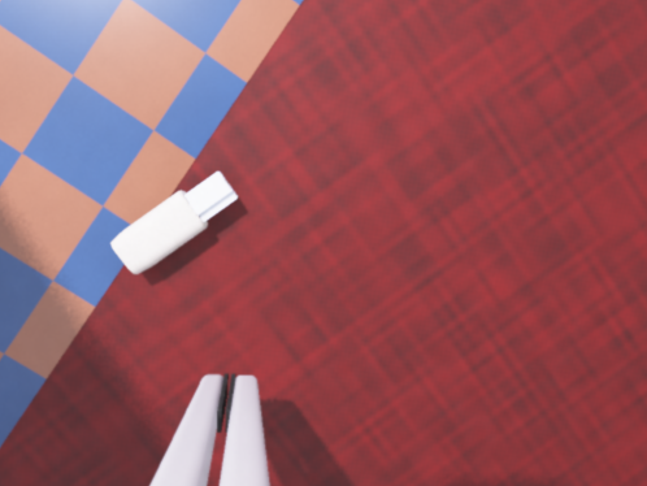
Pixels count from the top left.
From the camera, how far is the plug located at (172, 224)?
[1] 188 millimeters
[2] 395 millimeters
1
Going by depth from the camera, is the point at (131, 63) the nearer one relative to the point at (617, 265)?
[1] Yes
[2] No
1
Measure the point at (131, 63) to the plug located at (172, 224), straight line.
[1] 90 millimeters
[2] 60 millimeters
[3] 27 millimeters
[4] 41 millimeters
2
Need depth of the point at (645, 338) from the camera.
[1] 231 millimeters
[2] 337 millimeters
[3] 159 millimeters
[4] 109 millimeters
1
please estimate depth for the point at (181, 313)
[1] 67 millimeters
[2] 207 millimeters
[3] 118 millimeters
2
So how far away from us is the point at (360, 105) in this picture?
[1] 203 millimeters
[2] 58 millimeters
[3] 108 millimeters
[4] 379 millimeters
1
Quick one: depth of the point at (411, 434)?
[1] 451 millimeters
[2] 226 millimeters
2
